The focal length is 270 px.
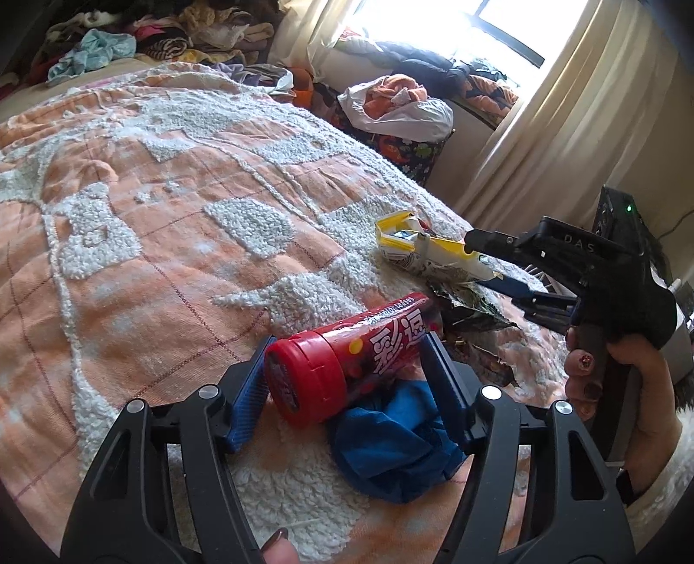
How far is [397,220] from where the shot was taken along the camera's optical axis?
19.8 centimetres

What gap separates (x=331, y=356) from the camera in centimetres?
9.0

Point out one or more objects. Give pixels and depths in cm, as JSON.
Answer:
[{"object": "crumpled blue wrapper", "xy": [391, 451], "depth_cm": 8.1}, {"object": "red candy tube", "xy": [347, 360], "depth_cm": 9.3}, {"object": "orange-and-white fleece blanket", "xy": [174, 208], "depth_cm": 13.5}]

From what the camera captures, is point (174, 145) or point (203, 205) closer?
point (203, 205)

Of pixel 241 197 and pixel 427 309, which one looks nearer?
pixel 427 309

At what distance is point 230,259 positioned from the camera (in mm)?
130

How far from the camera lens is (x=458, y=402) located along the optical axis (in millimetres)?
70

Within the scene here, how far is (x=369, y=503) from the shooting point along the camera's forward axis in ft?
0.254

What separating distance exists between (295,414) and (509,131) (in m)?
1.307

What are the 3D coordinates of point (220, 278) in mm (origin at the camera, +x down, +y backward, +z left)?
(1, -120, 61)

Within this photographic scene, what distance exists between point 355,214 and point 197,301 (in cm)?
14.7

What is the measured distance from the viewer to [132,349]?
78mm

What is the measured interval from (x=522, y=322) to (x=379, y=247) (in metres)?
0.178

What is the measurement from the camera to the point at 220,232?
14.0cm

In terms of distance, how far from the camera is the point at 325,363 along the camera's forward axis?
0.286 ft

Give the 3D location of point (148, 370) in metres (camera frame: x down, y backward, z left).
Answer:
(0.037, -0.078, 0.077)

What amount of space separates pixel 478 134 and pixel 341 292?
135.7cm

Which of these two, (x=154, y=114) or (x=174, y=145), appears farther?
(x=154, y=114)
